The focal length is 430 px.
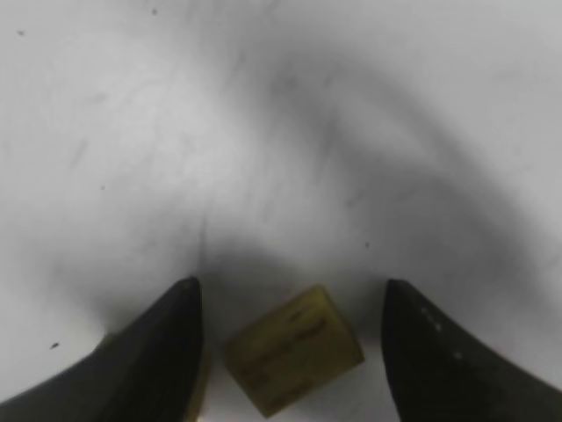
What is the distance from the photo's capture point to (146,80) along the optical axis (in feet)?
0.354

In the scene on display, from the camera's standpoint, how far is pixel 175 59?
0.351 feet

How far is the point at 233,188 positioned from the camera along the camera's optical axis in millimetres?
114

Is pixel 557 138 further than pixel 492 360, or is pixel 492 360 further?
pixel 557 138

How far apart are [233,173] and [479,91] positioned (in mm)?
66

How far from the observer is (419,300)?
103mm

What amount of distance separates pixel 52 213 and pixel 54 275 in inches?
0.70

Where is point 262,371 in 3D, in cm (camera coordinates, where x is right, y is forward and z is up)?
(-0.5, 11.6, -4.7)

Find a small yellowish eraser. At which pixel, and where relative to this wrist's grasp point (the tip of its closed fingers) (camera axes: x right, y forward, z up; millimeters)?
(293, 360), offset (1, -4, -9)

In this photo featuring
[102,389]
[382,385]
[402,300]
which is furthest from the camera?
[382,385]

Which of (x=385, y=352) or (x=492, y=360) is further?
(x=385, y=352)

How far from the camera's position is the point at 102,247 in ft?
0.385

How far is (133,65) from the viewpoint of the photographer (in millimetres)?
107

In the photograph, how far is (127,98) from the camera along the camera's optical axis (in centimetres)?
10.9

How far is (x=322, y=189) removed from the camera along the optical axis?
11.5 centimetres

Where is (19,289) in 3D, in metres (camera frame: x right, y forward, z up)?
(-0.072, 0.119, -0.026)

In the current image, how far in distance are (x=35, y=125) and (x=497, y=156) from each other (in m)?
0.119

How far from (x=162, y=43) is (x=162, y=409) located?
83 mm
